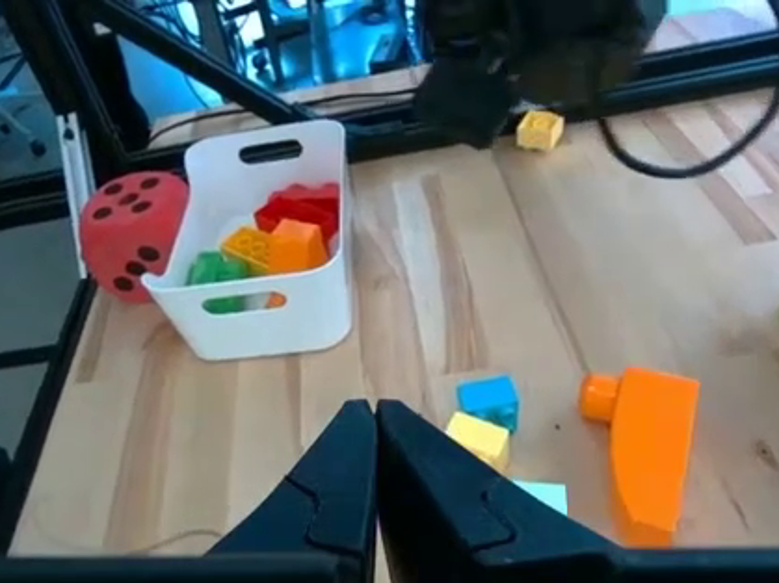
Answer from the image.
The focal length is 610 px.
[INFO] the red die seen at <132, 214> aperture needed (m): 0.074
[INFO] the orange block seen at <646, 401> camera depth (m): 0.325
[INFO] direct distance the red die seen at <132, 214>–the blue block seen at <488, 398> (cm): 29.5
